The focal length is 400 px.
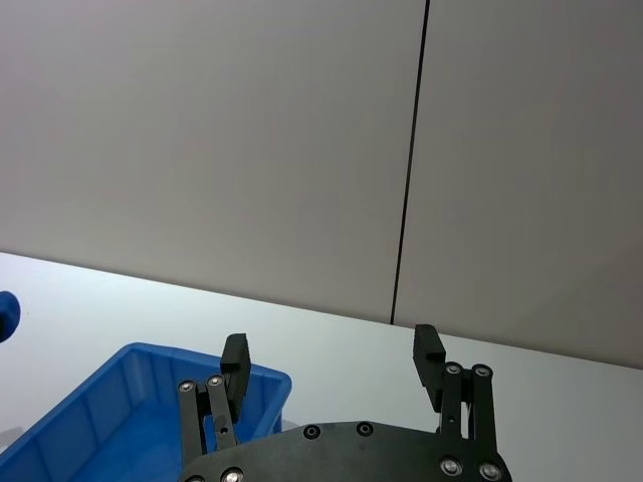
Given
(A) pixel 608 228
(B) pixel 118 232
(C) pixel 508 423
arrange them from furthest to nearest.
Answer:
(B) pixel 118 232 → (A) pixel 608 228 → (C) pixel 508 423

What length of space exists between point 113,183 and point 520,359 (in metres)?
0.651

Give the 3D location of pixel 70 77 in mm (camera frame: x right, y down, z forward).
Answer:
(-367, -242, 578)

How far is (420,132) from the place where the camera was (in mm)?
470

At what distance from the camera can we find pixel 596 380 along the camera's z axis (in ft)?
1.552

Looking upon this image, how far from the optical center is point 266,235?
0.585 meters

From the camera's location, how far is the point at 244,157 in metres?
0.547

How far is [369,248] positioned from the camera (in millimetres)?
546

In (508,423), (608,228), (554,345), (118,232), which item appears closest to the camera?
(508,423)

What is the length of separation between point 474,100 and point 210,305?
45.8 cm

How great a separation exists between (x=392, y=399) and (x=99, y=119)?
1.860ft

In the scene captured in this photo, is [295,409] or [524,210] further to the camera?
[524,210]

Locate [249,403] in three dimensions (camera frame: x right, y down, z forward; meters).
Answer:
(-0.068, 0.157, 0.382)

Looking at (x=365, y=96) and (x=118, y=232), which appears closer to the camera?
(x=365, y=96)

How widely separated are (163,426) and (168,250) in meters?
0.321

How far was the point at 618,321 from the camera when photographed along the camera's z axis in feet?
1.592

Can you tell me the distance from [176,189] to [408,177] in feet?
1.129

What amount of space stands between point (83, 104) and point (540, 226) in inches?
25.87

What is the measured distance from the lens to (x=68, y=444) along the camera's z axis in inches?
13.08

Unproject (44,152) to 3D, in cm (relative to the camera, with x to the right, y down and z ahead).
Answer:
(-45.3, -14.8, 64.7)

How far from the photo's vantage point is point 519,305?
1.691ft

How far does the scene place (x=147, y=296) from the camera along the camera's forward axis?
2.054 ft

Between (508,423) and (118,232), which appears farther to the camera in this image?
(118,232)
